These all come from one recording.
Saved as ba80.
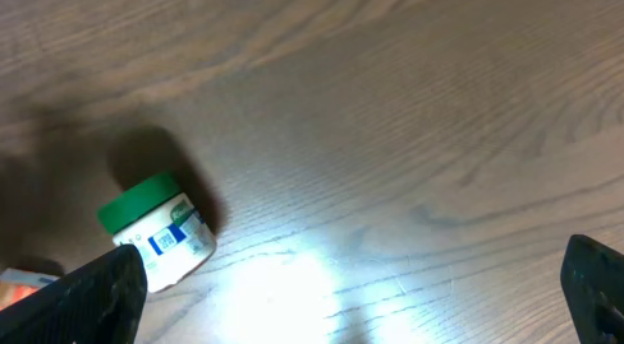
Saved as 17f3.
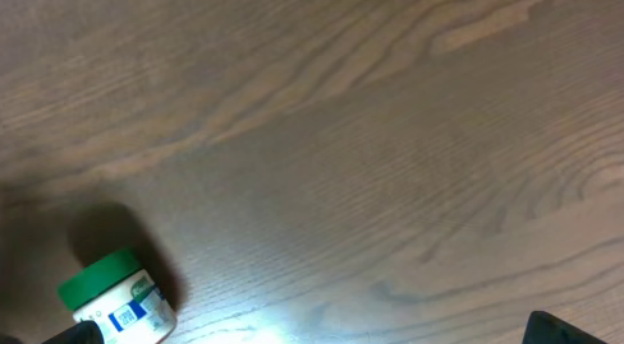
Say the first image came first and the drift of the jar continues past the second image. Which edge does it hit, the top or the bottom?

the bottom

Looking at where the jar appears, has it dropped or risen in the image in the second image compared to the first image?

dropped

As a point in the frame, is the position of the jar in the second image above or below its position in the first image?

below

